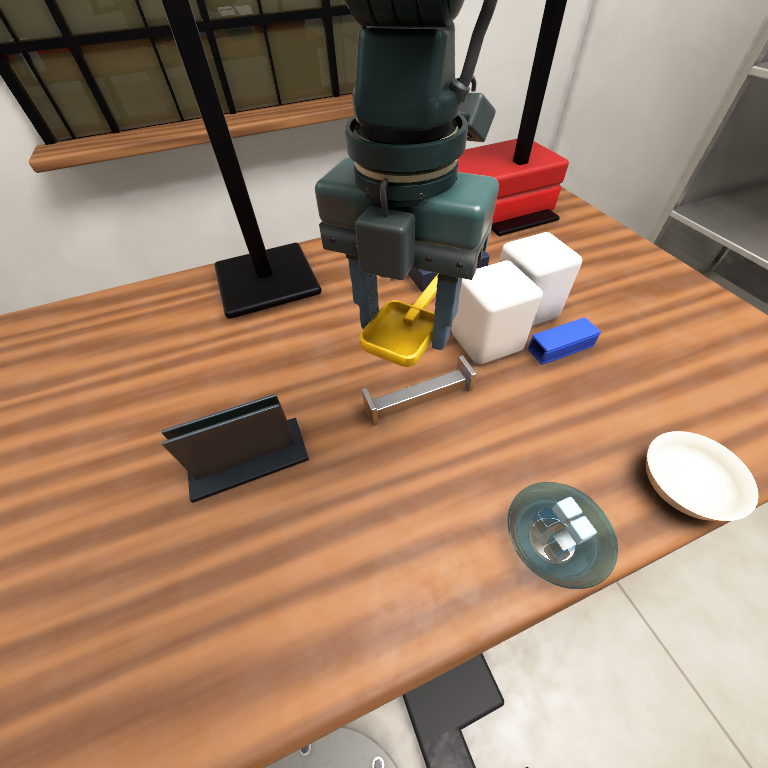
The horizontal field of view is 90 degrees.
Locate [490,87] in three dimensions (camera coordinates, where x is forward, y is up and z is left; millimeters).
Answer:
(1804, 1401, -503)

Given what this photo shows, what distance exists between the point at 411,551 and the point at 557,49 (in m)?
2.36

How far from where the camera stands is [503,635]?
37.7cm

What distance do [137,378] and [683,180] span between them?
149.1 centimetres

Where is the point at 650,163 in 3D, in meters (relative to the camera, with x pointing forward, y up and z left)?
(1.695, 0.979, -1.183)

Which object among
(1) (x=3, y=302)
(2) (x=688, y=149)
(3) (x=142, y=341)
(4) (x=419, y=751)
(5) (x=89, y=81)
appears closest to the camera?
(3) (x=142, y=341)

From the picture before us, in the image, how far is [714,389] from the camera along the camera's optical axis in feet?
1.81

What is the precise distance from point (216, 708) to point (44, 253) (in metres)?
1.98

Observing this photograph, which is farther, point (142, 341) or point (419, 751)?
point (419, 751)

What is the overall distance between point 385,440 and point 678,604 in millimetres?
1085

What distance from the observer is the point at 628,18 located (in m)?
1.59

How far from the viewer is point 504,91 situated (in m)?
1.84

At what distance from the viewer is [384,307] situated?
34.6 centimetres

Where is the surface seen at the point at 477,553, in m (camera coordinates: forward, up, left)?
(0.423, -0.188, -0.104)

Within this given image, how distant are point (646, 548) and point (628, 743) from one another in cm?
82.5

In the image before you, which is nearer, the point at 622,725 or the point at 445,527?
the point at 445,527

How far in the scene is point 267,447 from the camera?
19.21 inches

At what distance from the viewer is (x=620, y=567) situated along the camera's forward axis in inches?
16.12

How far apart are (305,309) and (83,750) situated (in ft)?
1.95

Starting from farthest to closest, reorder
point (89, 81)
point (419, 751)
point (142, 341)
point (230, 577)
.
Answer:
1. point (89, 81)
2. point (419, 751)
3. point (142, 341)
4. point (230, 577)

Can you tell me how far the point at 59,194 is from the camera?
1.48 meters

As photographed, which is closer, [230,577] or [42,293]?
[230,577]

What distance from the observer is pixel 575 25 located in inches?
68.88
